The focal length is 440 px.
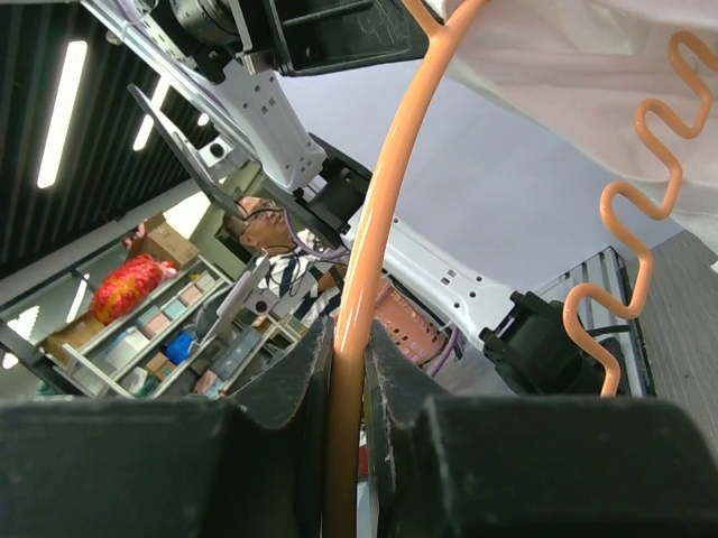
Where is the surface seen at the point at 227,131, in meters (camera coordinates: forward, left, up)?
(0.757, 0.217, 0.246)

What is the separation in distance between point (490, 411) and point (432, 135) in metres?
0.689

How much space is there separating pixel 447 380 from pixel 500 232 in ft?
0.890

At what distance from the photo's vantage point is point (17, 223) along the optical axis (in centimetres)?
350.7

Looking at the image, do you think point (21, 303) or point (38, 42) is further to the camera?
point (21, 303)

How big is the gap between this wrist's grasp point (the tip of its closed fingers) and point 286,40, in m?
0.141

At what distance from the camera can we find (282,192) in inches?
20.37

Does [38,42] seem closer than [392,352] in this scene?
No

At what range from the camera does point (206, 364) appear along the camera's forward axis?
4103 millimetres

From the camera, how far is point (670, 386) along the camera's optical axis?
1.342 feet

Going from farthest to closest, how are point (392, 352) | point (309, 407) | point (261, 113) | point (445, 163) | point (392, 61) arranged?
1. point (445, 163)
2. point (261, 113)
3. point (392, 61)
4. point (392, 352)
5. point (309, 407)

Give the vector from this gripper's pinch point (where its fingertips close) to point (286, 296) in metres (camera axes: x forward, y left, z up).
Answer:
(0.695, 0.125, -0.025)

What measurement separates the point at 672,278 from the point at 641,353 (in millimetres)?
112

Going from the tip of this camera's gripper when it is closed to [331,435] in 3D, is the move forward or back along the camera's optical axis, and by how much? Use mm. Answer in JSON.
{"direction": "back", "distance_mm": 48}

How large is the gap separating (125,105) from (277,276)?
3370 millimetres

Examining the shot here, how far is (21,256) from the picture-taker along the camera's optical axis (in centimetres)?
386.8

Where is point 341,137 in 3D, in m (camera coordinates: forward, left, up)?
(0.744, 0.019, 0.231)

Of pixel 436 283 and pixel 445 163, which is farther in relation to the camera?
pixel 445 163

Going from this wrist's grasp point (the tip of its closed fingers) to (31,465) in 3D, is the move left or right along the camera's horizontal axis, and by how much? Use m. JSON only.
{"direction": "left", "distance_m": 0.021}

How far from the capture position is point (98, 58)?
2.875 m

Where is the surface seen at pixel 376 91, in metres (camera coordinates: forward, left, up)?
(0.673, -0.036, 0.280)

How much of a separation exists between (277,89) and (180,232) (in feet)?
14.204

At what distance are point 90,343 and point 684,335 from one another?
4.014 metres

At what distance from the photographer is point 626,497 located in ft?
0.099

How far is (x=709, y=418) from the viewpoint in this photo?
35.8 cm

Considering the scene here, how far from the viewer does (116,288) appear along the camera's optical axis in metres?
3.801

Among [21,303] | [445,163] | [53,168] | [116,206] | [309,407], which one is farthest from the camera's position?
[116,206]
